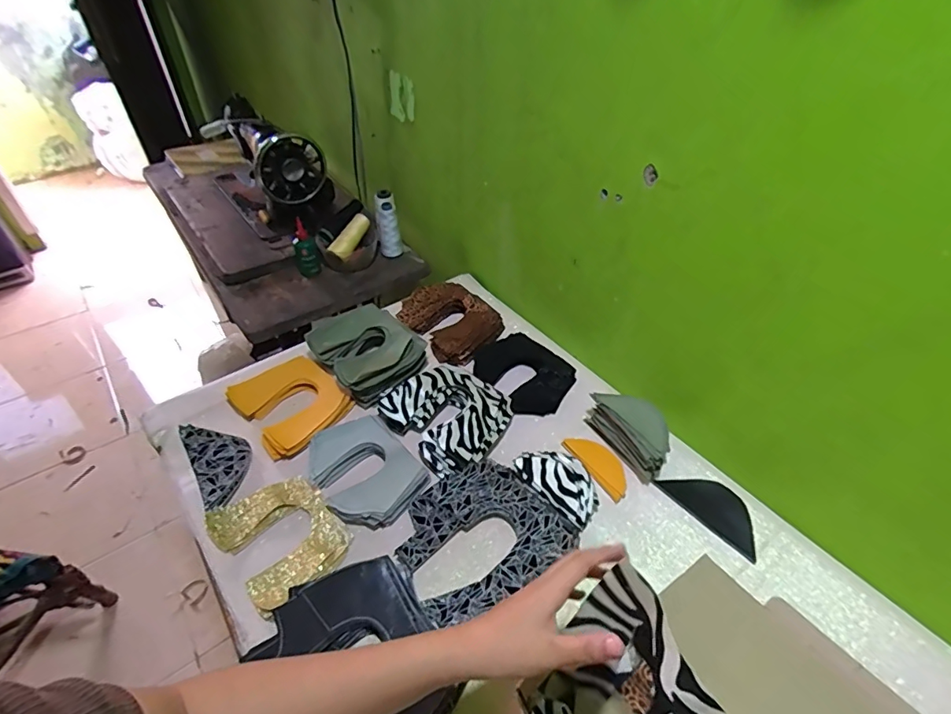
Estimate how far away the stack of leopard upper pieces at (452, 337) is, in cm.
89.4
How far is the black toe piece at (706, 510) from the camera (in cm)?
64.9
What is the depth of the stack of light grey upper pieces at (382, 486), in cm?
66.2
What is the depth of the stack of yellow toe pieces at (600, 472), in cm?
69.0
